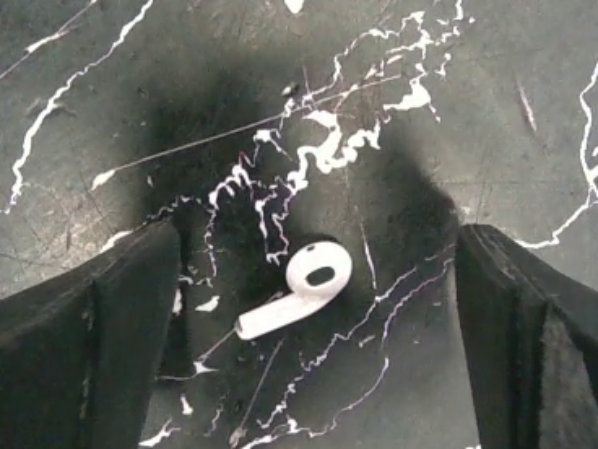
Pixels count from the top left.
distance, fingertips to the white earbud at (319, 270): 11 mm
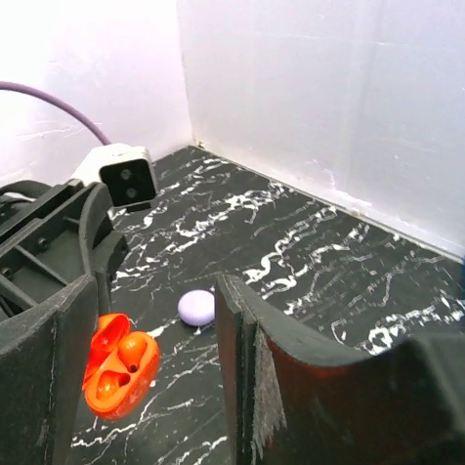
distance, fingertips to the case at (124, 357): 73 mm
